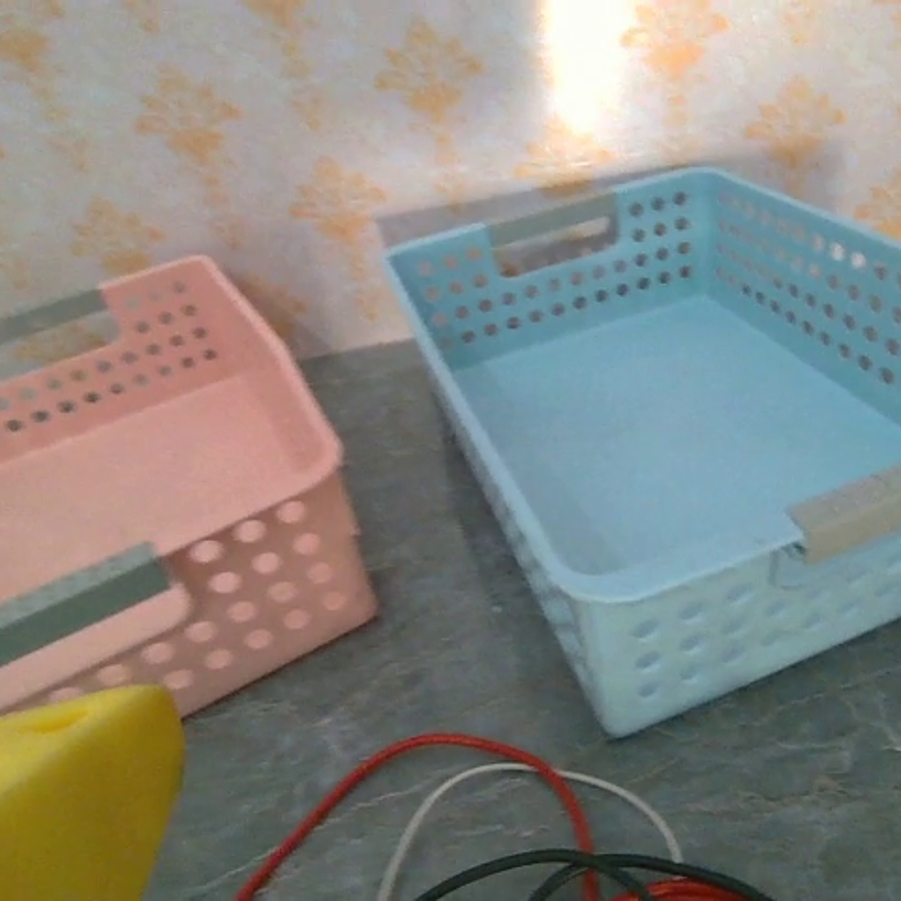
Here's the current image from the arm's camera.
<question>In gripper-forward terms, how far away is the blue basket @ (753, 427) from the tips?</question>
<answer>25.9 centimetres</answer>
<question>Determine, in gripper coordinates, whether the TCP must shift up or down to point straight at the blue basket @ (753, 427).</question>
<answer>Down</answer>
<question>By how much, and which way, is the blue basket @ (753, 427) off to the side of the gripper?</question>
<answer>10.1 centimetres right</answer>
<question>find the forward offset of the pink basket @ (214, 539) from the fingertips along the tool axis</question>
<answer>12.9 centimetres</answer>
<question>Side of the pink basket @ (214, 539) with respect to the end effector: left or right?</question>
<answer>Left</answer>
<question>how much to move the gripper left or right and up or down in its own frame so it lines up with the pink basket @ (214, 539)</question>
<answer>10.7 centimetres left and 5.8 centimetres down</answer>
